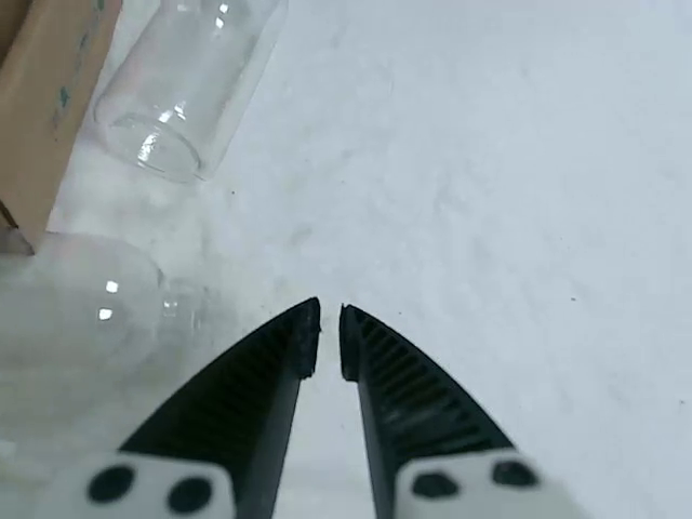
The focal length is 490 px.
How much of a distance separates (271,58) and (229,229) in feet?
0.306

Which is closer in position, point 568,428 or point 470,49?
point 568,428

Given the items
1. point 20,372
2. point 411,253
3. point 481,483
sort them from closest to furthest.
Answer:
1. point 481,483
2. point 20,372
3. point 411,253

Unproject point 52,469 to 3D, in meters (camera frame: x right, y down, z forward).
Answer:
(-0.090, 0.063, 0.145)

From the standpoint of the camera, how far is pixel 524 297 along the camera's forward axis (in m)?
0.219

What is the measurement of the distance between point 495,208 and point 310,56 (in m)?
0.116

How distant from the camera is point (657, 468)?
0.672ft

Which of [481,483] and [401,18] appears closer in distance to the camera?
[481,483]

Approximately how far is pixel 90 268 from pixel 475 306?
0.493 feet

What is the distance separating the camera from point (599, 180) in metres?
0.266

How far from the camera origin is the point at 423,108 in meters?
0.248

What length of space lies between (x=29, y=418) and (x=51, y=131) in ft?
0.297

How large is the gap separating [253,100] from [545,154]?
0.505ft

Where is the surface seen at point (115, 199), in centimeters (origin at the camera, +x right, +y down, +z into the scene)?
(-8.9, -2.2, 18.2)

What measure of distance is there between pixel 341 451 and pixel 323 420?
12 millimetres

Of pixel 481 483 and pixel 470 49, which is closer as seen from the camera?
pixel 481 483

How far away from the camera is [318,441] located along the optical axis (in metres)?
0.170

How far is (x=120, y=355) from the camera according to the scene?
0.535ft

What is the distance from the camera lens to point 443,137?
24.4cm

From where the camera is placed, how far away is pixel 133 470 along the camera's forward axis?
0.075m

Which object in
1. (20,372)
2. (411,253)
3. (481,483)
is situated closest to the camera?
(481,483)

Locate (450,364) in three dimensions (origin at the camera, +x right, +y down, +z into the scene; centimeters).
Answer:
(3.8, 4.2, 19.6)

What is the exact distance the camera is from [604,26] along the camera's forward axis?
1.098 feet
